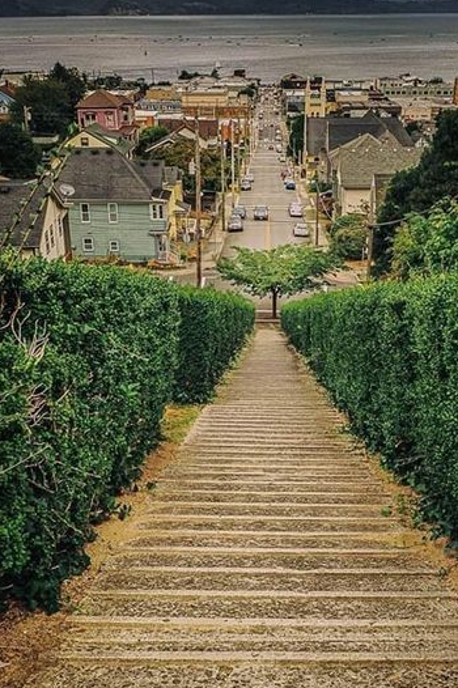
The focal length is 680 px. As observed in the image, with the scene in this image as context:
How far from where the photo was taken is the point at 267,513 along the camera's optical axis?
747cm

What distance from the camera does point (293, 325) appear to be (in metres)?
34.5

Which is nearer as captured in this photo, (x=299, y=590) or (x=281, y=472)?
(x=299, y=590)

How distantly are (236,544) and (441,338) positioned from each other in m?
3.09

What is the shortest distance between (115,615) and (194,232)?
187 feet

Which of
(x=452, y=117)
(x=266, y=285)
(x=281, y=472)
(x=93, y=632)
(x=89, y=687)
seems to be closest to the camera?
(x=89, y=687)

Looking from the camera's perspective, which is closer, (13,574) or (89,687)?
(89,687)

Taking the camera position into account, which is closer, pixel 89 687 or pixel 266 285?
pixel 89 687

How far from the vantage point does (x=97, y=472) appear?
708 cm

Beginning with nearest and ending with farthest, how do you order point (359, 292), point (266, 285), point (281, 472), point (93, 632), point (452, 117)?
point (93, 632), point (281, 472), point (359, 292), point (452, 117), point (266, 285)

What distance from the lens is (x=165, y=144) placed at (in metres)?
73.5

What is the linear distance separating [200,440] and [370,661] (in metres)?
7.70

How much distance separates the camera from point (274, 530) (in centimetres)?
692

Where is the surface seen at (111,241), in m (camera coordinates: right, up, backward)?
(-8.53, 7.42, -51.26)

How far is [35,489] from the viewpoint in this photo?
18.2 feet

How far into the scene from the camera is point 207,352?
19077 millimetres

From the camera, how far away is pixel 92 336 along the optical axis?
7112 millimetres

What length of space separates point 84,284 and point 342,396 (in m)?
9.56

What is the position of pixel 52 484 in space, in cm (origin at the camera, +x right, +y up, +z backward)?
(-149, -120, -578)

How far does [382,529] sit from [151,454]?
14.9 ft

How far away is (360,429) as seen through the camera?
12260 millimetres

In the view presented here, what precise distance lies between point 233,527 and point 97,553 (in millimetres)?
1403

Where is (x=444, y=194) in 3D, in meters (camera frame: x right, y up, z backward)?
(12.21, 8.42, -38.59)
